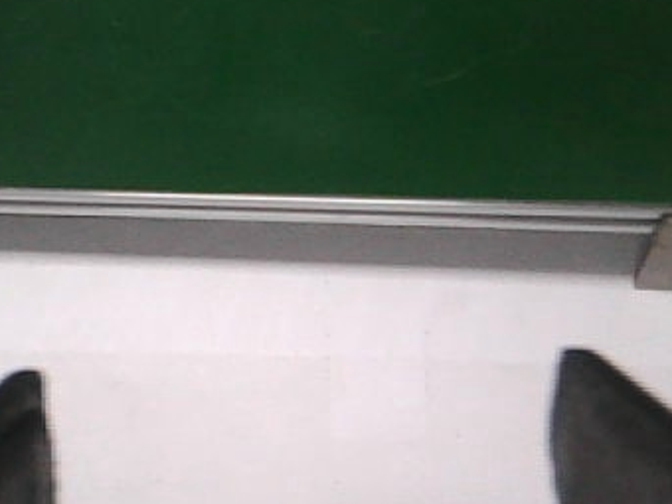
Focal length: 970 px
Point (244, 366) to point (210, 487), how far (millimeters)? Looks like 39 millimeters.
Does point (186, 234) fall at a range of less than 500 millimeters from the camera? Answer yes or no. yes
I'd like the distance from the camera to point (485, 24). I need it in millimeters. 264 millimeters, roughly.
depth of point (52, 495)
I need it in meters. Around 0.111 meters.
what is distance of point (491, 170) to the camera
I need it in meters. Somewhere near 0.254 meters.
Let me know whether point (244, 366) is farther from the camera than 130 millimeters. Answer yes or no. yes
